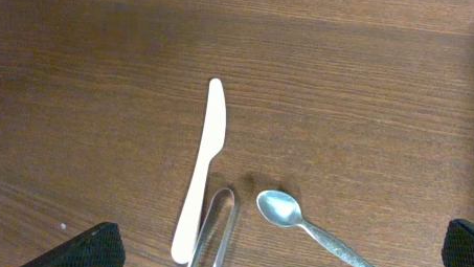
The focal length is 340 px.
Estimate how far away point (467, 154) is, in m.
0.305
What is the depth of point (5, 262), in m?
0.329
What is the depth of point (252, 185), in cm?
32.1
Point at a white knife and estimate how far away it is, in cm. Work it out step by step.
Pixel: (216, 109)
Opposite edges: (181, 263), (222, 87)
Span in pixels = sqrt((222 - 181)^2 + (263 - 87)^2) = 181 px
Actual span: about 17.2 cm
Distance = focal length * actual span / span in pixels = 340 * 17.2 / 181 = 32.3 cm
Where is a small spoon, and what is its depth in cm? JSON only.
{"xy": [278, 206], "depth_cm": 30.6}
